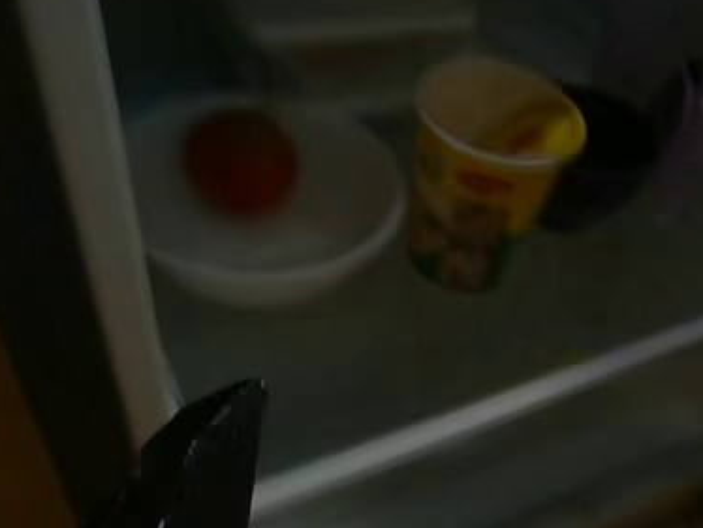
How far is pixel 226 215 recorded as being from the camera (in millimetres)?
446

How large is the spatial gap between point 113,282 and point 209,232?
0.232 meters

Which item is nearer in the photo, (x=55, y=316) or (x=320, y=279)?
(x=55, y=316)

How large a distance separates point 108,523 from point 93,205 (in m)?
0.119

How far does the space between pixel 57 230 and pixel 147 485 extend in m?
0.118

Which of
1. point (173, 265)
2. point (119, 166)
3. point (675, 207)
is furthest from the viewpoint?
point (675, 207)

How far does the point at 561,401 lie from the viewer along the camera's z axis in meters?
0.389

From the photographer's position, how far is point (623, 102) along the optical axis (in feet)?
1.558

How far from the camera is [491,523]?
0.520m

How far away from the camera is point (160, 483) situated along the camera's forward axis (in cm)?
8.1

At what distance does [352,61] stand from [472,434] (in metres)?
0.227

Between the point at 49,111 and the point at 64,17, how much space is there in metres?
0.021

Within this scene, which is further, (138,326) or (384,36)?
(384,36)

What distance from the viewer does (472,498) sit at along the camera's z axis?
48.8 centimetres

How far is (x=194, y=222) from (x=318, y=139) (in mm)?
90

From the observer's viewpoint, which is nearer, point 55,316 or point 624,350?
point 55,316

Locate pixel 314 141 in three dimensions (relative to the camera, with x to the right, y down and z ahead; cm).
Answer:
(-2.1, -7.2, 46.5)

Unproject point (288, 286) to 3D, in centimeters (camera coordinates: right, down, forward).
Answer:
(-3.1, 1.1, 38.4)

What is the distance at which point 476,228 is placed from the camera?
0.396 metres

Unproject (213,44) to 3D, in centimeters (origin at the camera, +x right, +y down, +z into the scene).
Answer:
(-8.1, -13.1, 48.2)

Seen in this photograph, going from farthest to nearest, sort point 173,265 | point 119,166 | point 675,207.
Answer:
1. point 675,207
2. point 173,265
3. point 119,166

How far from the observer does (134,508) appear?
78 millimetres

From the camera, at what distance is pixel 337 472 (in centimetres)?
34.8
